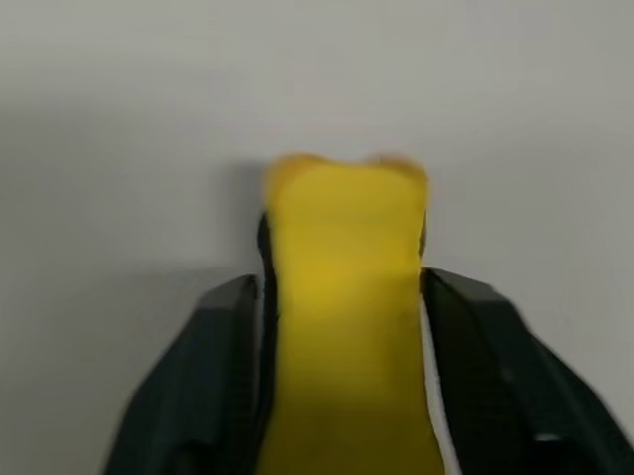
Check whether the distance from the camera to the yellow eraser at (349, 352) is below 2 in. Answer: nope
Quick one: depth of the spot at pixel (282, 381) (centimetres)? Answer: About 8.9 cm from the camera.
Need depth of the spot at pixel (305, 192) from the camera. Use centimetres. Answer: 10.2 cm, roughly.
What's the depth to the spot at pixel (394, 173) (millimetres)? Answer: It's 116 mm away.
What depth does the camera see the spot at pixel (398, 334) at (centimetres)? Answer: That's 9.6 cm.
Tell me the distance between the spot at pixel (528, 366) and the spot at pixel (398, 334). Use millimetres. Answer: Around 29 mm, point to point.
